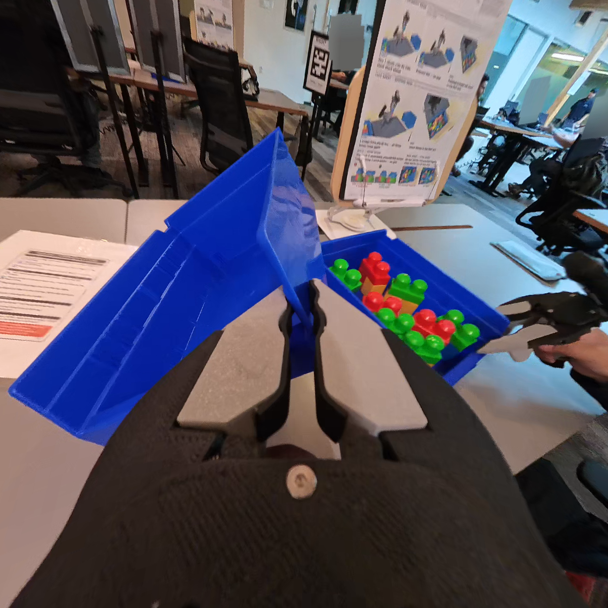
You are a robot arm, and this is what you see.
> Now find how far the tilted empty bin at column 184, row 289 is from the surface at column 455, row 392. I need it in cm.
31.1 cm
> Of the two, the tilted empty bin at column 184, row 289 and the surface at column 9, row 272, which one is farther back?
the surface at column 9, row 272
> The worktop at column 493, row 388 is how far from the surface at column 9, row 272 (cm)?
80.9 cm
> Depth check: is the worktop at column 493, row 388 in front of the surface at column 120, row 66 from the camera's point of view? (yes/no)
yes
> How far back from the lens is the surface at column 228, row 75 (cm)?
124.6 cm
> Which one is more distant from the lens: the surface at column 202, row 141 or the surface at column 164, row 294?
the surface at column 202, row 141
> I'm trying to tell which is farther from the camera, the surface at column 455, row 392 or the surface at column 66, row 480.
the surface at column 66, row 480
